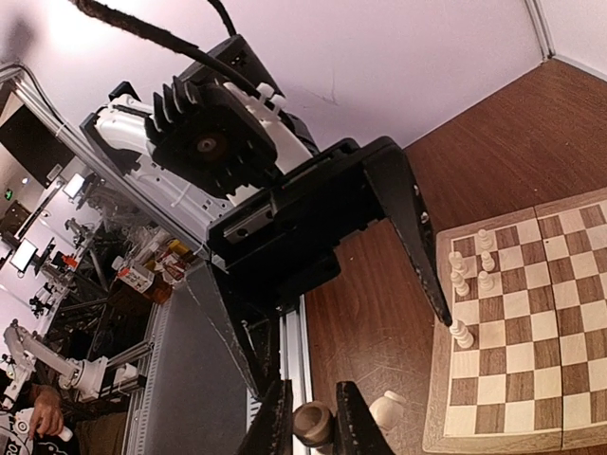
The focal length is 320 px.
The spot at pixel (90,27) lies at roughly 46.4cm from the camera.
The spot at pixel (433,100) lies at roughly 62.2cm from the camera.
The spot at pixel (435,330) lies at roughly 34.1cm from the camera.
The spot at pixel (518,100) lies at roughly 50.5cm from the camera.
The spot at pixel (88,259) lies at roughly 324.7cm from the camera.
